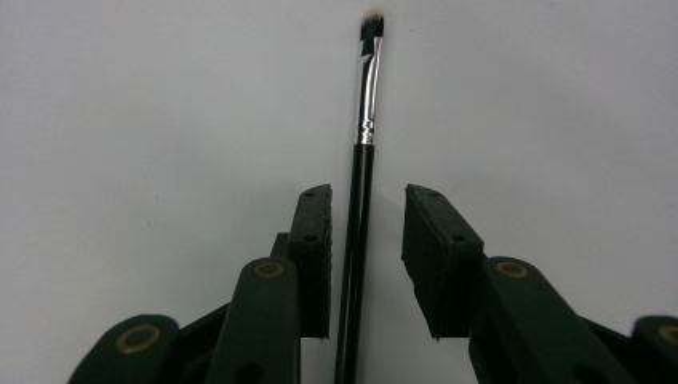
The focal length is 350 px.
From the camera's viewpoint, is the brush handle near x=360, y=240 closer in than point x=306, y=293?
A. No
B. Yes
A. No
From the camera's viewpoint, is point x=454, y=236 closer in than point x=542, y=252?
A. No
B. Yes
B. Yes
From the camera's viewpoint, is point x=339, y=295 closer in than point x=429, y=255?
A. Yes
B. No
B. No
Please report the distance between the lens and point x=77, y=69.
A. 0.08 m
B. 0.13 m
C. 0.05 m
B. 0.13 m
What is the distance between the camera and point x=389, y=362?
A. 0.12 m
B. 0.06 m
A. 0.12 m
Compute the norm of the vector from the brush handle near x=360, y=240 to point x=454, y=236.
A. 0.06 m
B. 0.10 m
A. 0.06 m
Can you estimate how far point x=389, y=362 is from point x=339, y=295? No need to be exact.
0.03 m
